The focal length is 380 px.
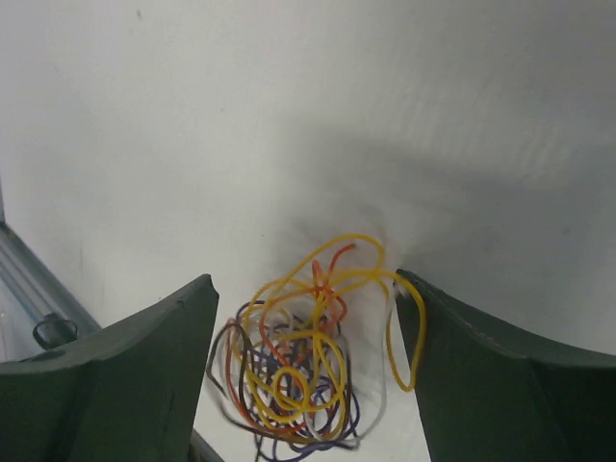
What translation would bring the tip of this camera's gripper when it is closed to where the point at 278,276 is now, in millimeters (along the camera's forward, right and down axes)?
(46, -14, 3)

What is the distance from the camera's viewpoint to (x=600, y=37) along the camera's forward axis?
10.2cm

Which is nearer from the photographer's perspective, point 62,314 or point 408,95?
point 408,95

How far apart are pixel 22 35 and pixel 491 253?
41.1 centimetres

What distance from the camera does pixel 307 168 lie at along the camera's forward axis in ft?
0.558

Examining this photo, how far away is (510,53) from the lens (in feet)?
0.377

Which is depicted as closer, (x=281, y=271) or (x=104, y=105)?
(x=281, y=271)

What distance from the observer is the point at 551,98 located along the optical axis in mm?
111

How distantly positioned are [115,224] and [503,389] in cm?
29.6

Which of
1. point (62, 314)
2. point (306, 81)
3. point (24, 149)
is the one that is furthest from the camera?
point (62, 314)

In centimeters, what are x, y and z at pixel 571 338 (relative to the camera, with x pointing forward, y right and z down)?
(12.1, 8.6, 3.3)

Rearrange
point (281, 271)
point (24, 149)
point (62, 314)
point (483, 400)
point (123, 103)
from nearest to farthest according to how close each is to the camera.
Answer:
point (483, 400), point (281, 271), point (123, 103), point (24, 149), point (62, 314)

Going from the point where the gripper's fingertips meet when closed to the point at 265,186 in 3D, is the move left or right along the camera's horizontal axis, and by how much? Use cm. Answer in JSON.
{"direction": "left", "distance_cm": 2.1}

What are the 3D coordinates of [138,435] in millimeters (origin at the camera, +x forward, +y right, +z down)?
(81, -37, 43)

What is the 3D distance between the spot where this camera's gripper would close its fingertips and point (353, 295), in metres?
0.031

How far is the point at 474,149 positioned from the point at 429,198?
0.023 metres

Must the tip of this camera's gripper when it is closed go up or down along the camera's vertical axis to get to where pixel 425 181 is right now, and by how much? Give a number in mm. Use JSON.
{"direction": "up", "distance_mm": 38}

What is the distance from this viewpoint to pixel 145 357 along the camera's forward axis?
8.5 cm

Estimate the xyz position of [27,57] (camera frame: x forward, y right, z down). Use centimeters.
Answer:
(32.9, -24.9, -15.8)

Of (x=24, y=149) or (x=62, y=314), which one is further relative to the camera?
(x=62, y=314)

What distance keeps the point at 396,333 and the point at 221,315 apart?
11.6cm

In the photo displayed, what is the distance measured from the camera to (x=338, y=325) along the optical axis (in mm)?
176

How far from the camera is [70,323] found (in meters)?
0.392

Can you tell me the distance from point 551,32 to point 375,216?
0.267 ft

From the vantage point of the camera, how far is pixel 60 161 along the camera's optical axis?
33.1 centimetres

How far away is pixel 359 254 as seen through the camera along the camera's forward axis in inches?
6.41

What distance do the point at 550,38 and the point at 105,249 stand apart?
0.325 metres
